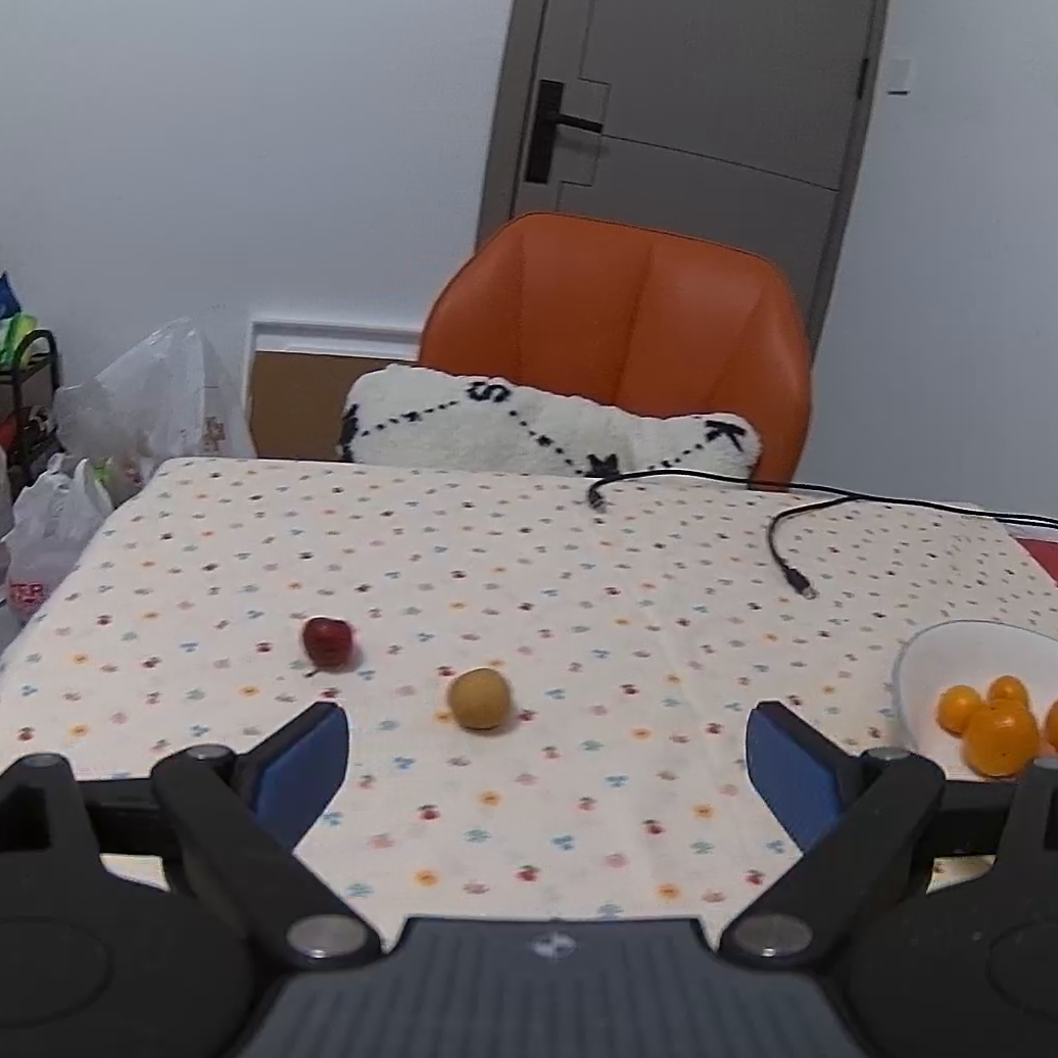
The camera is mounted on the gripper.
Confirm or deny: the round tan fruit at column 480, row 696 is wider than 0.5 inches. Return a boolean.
true
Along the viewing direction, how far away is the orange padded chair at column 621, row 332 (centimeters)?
Somewhere near 92.5 centimeters.
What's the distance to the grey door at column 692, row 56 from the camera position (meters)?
The grey door at column 692, row 56 sits about 1.432 meters away.
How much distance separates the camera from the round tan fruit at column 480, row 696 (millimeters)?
Its depth is about 311 millimeters.
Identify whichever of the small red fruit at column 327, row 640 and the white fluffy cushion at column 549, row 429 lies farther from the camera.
It would be the white fluffy cushion.
